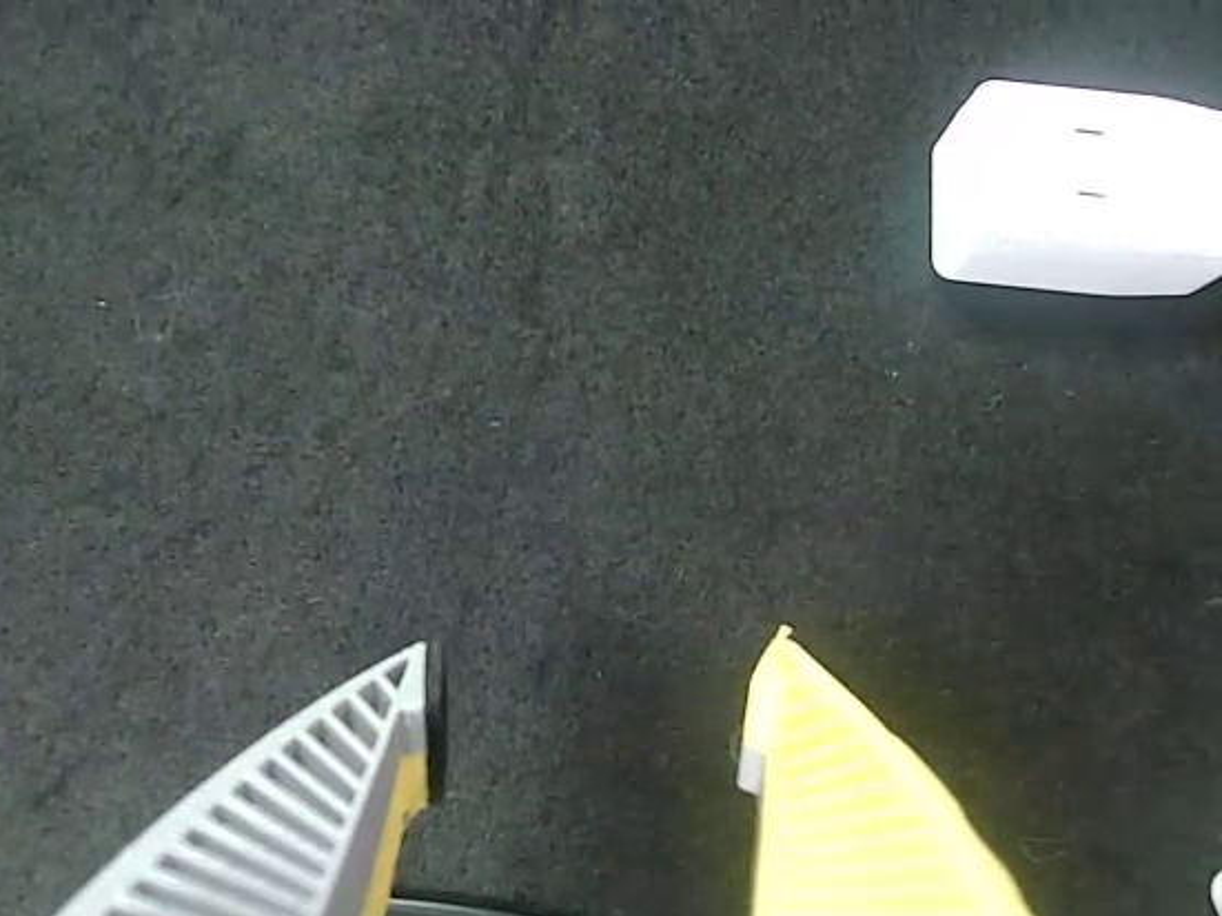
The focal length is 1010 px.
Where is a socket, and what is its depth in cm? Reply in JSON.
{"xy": [1076, 189], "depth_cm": 16.7}
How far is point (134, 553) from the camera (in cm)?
17.6
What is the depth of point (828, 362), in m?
0.182
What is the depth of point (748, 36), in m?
0.196
